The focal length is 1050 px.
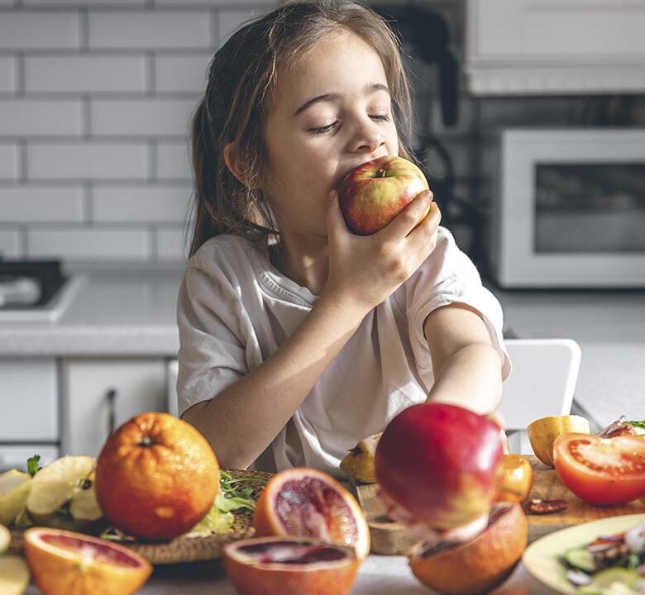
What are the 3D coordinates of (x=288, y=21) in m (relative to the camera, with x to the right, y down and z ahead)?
(-0.04, -0.34, 1.28)

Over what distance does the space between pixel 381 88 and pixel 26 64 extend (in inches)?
63.6

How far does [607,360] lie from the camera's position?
181 cm

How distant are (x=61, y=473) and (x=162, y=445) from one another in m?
0.12

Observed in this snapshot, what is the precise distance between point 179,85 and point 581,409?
4.79 ft

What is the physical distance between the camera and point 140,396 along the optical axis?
198 centimetres

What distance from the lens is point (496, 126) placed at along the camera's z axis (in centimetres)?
259

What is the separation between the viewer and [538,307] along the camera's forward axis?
2225 mm

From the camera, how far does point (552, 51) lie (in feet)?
7.34

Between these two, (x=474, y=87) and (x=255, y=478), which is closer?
(x=255, y=478)

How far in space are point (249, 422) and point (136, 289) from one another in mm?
1324

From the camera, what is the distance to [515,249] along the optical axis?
2307 millimetres

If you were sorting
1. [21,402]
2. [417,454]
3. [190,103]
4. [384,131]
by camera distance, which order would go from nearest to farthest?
[417,454] → [384,131] → [21,402] → [190,103]

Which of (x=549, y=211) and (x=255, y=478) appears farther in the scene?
(x=549, y=211)

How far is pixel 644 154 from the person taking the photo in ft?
7.38

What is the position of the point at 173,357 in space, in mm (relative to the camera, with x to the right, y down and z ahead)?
(-279, 112, 1964)

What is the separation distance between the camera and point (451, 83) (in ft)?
7.86

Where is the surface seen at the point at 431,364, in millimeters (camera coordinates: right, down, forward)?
(129, 79, 1245)

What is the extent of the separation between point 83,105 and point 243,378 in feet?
5.31

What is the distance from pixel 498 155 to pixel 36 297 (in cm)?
103

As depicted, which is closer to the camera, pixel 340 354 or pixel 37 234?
pixel 340 354

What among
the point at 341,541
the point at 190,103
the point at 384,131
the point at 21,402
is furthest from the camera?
the point at 190,103

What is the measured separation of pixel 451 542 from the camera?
69cm
